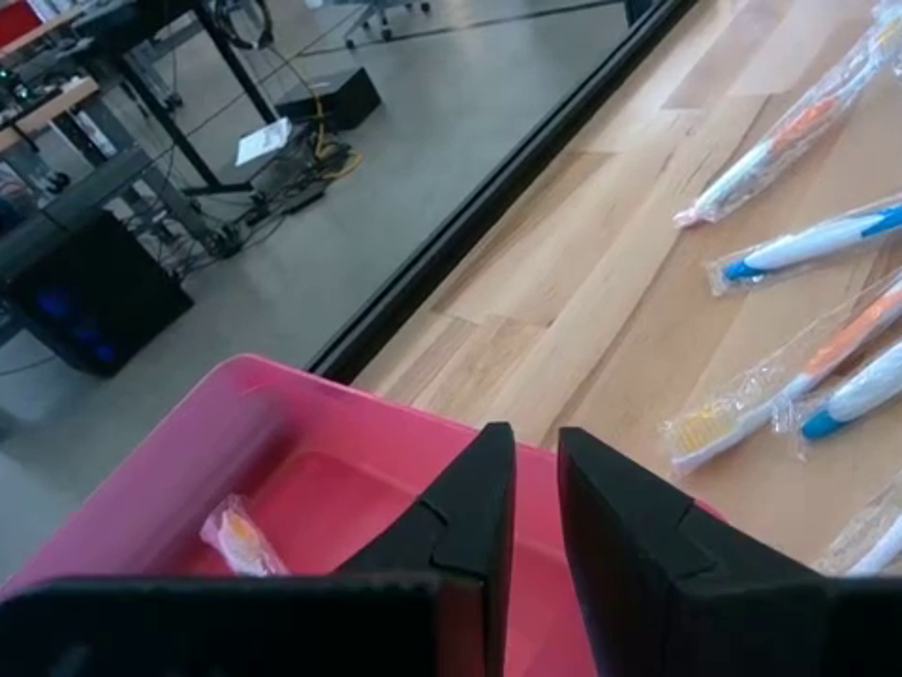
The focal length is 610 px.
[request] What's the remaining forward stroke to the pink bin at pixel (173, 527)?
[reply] 0.140 meters
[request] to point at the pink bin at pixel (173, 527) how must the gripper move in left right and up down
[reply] left 0.154 meters; down 0.123 meters
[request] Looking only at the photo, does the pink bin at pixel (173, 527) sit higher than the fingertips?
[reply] no
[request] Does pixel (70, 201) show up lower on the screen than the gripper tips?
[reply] no
